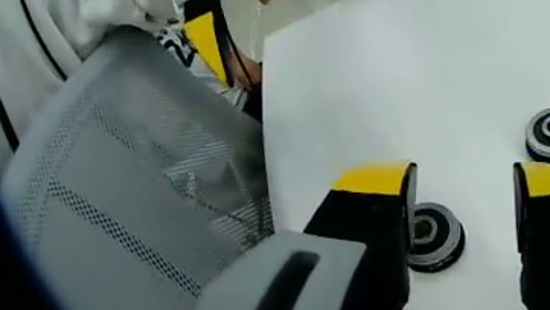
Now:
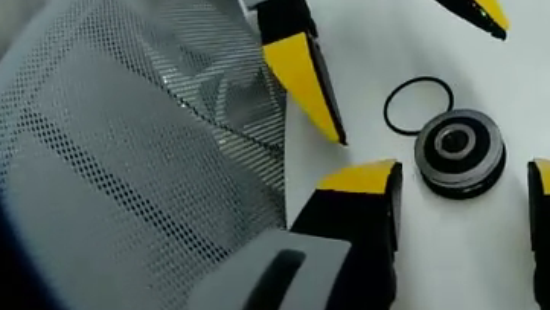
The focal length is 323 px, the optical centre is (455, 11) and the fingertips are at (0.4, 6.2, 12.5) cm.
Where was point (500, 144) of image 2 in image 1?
[458, 226]
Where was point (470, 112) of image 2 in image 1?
[430, 204]
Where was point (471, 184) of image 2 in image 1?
[438, 261]
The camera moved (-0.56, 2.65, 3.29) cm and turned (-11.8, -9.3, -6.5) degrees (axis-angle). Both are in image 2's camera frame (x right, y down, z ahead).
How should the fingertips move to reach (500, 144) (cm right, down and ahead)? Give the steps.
Same point in image 1: (458, 226)
Lens distortion: too large to triangulate
Estimated depth ≈ 13.4 cm
Right of the camera ≈ 2.0 cm
Down from the camera ≈ 5.9 cm
Offset = (right, down, depth) - fingertips = (2.0, 5.9, 13.4) - (0.4, 6.2, 12.5) = (1.6, -0.3, 0.9) cm
Between the fingers? maybe
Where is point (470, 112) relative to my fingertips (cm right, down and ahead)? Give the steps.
Same point in image 1: (430, 204)
Lens distortion: too large to triangulate
Estimated depth ≈ 15.1 cm
Right of the camera ≈ 0.7 cm
Down from the camera ≈ 4.9 cm
Offset = (right, down, depth) - fingertips = (0.7, 4.9, 15.1) - (0.4, 6.2, 12.5) = (0.3, -1.3, 2.6) cm
Between the fingers? no
